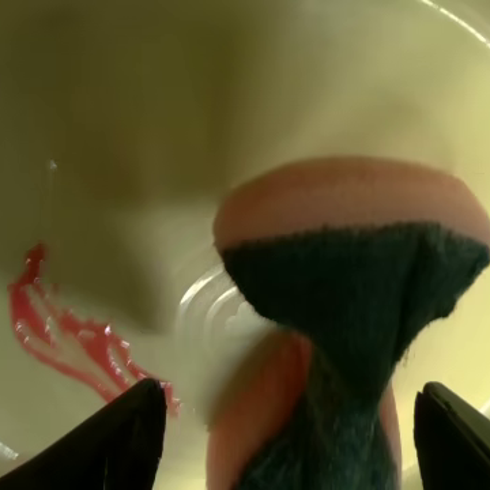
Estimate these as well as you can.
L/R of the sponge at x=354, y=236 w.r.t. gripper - right
